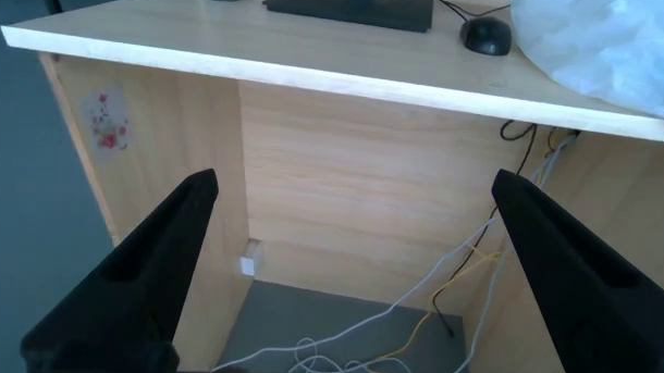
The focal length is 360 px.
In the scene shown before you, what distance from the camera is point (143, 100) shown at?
0.46 metres

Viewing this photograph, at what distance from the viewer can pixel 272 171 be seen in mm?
880

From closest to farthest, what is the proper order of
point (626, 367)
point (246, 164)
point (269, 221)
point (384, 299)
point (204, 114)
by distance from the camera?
point (626, 367), point (204, 114), point (246, 164), point (269, 221), point (384, 299)

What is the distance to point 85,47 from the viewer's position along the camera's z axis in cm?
32.5

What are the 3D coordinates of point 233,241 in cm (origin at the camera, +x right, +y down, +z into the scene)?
(-25.7, 14.3, 90.2)

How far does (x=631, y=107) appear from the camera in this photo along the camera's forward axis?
287mm

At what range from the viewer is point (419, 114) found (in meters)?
0.76

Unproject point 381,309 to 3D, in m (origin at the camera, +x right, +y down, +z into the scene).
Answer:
(0.143, 0.372, 1.067)

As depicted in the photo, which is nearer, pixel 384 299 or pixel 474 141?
pixel 474 141

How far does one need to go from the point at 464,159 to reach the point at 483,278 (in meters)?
0.37

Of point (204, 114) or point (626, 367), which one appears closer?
point (626, 367)

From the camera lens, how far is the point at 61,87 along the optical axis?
0.34 metres

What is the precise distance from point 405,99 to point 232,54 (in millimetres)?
157

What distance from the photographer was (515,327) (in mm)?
772

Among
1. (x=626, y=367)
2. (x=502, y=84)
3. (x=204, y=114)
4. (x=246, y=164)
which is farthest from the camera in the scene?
(x=246, y=164)

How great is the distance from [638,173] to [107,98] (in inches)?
28.30

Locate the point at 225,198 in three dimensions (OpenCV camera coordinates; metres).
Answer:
(-0.245, 0.028, 0.802)

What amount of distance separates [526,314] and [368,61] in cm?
67.6

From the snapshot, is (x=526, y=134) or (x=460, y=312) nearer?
(x=526, y=134)

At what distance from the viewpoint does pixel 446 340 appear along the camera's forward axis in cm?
101.1

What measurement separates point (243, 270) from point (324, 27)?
2.519 feet

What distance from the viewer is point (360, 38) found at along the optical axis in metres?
0.40

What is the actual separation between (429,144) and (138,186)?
0.57m
